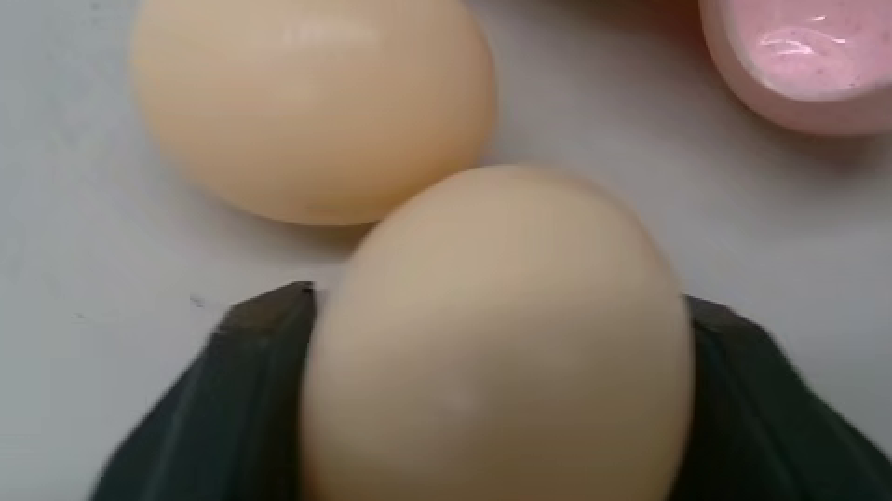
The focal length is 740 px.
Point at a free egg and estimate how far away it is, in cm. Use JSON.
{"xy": [310, 71], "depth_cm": 8.4}
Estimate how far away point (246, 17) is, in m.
0.09
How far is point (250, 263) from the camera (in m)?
0.10
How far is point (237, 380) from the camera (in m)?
0.07
